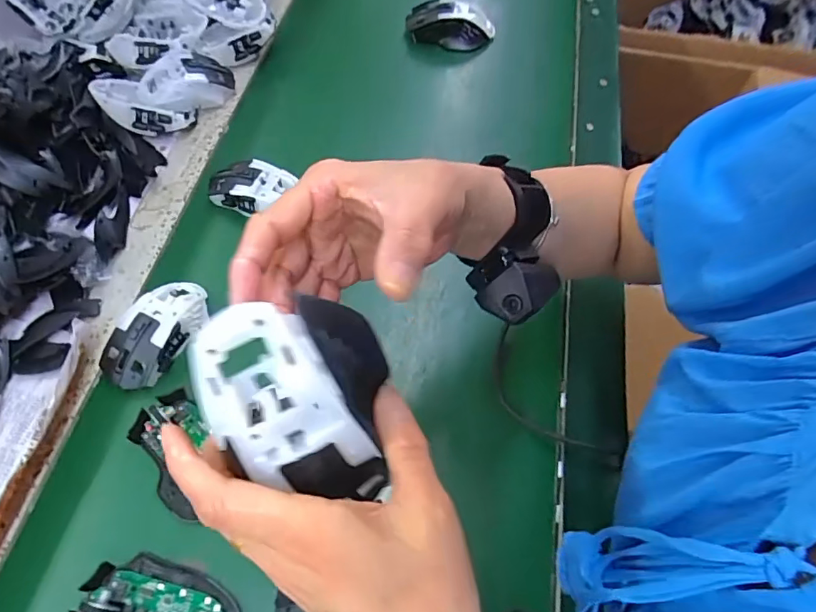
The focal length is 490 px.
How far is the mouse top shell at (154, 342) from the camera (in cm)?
45.1
